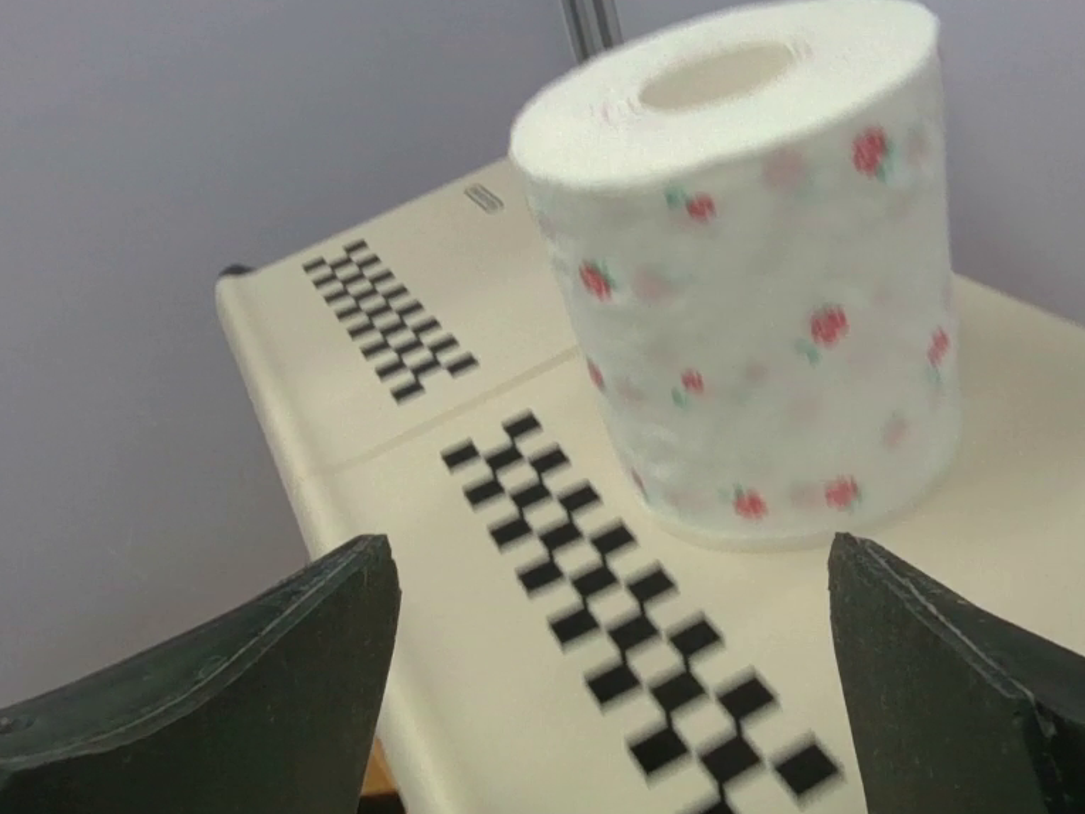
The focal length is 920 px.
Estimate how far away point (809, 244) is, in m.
0.205
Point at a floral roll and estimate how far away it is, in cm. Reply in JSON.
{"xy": [762, 285], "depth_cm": 21.1}
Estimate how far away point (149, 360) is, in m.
0.660
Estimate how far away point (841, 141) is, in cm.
19.3
